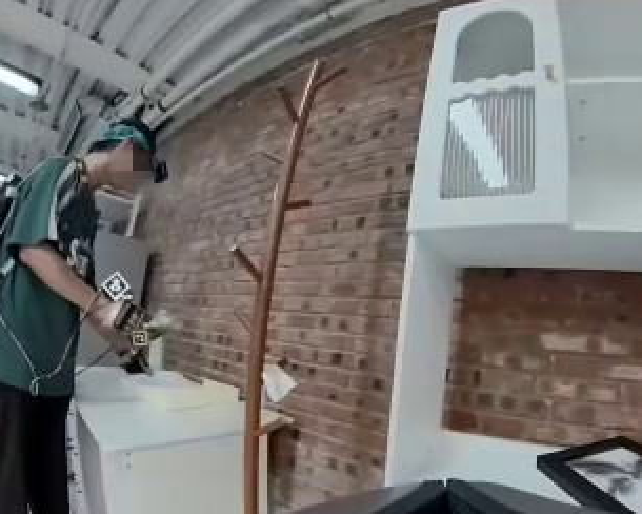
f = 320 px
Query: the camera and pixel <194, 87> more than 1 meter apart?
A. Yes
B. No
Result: A. Yes
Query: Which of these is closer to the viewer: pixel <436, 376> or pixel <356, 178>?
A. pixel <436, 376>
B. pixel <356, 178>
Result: A. pixel <436, 376>
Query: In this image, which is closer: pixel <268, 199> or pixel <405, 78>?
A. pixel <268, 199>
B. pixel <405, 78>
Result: B. pixel <405, 78>
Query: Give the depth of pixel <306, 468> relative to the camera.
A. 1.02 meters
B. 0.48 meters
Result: A. 1.02 meters
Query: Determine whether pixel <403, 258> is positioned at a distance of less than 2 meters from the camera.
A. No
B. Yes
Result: B. Yes
